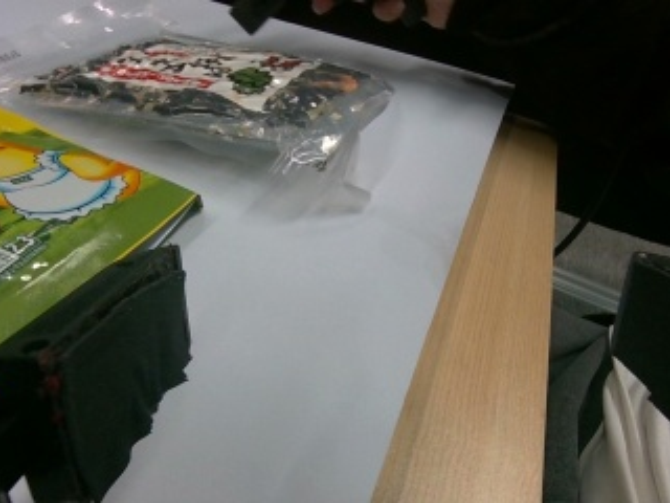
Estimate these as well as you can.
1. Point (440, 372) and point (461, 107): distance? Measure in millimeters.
255
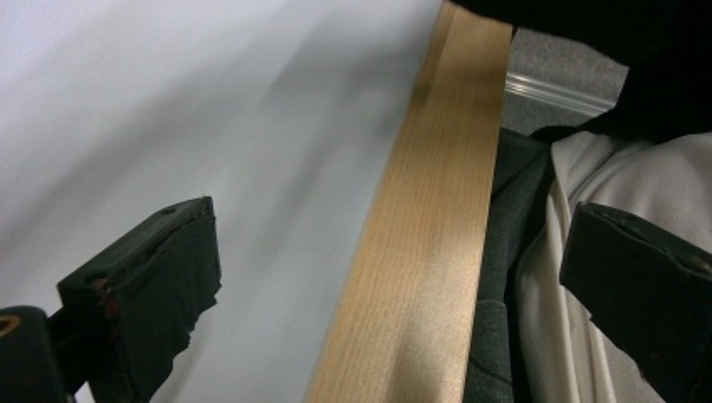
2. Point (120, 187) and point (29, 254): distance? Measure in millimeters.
42
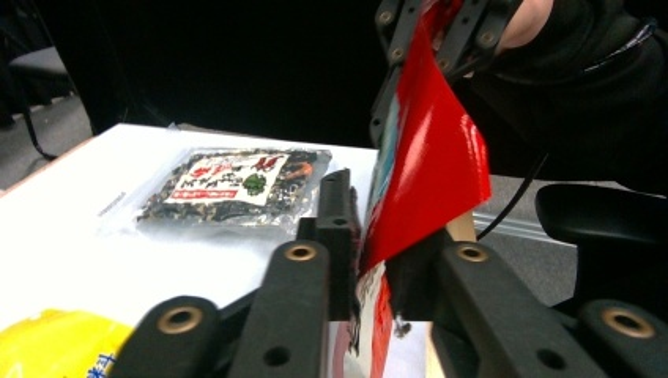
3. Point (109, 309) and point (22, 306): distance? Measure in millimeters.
74
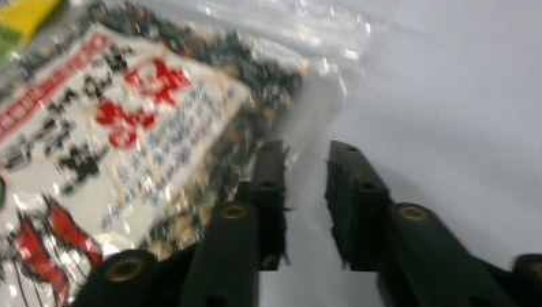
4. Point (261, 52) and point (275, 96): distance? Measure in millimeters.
29
